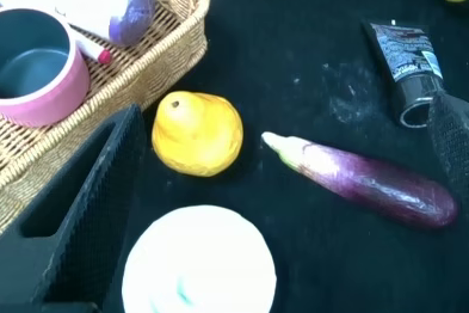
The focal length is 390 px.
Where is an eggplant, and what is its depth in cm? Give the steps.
Position in the image: (375, 184)
Edges: (263, 134), (455, 218)
Size in the image = √((455 - 263)² + (218 - 134)²) = 210 px
Real size ≈ 17.3 cm
Depth = focal length × real size / size in the image = 390 × 17.3 / 210 = 32.1 cm
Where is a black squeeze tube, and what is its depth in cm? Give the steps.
Position in the image: (412, 78)
Edges: (385, 77), (436, 60)
Size in the image = √((436 - 385)² + (77 - 60)²) = 54 px
Real size ≈ 5.1 cm
Depth = focal length × real size / size in the image = 390 × 5.1 / 54 = 36.8 cm
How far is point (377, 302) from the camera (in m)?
0.308
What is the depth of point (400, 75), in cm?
35.8
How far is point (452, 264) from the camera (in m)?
0.327
